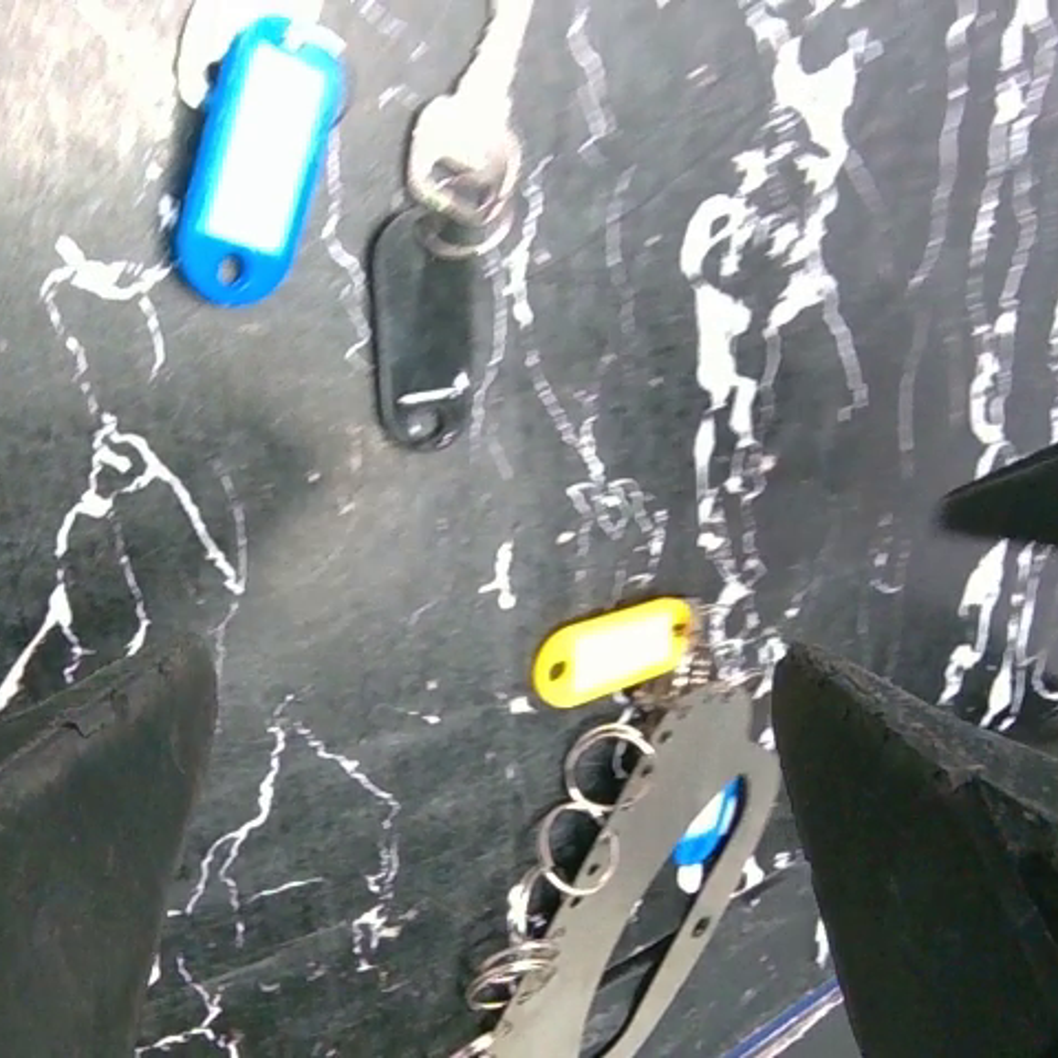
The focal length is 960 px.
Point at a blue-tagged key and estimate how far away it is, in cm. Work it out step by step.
Pixel: (272, 104)
Endpoints: (201, 144), (315, 179)
Size in the image = sqrt((315 - 201)^2 + (179 - 144)^2) = 119 px
Physical size ≈ 2.0 cm
Depth = focal length * physical size / size in the image = 960 * 2.0 / 119 = 16.1 cm
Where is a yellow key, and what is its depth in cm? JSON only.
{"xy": [609, 651], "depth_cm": 24.2}
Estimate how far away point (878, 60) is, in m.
0.253
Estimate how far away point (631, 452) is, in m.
0.236
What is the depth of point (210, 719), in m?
0.150
